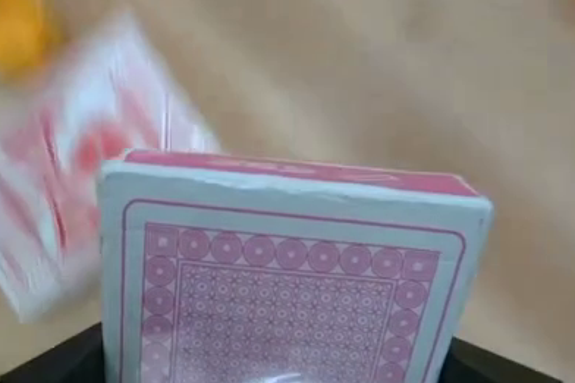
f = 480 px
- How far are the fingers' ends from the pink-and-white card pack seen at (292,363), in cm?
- 2.0 centimeters
